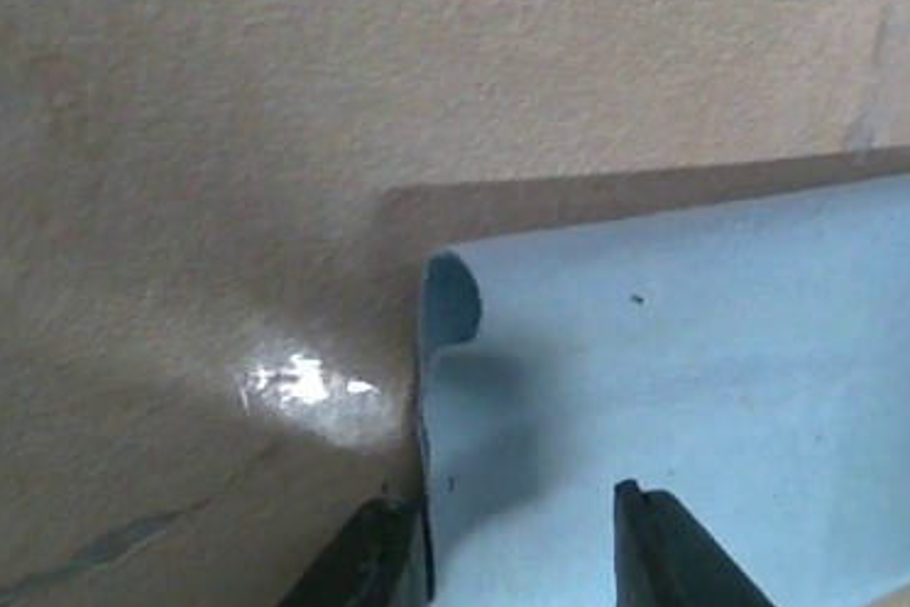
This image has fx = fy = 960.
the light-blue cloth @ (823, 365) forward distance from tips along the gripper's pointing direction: 0.03 metres
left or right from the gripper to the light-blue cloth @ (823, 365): Right
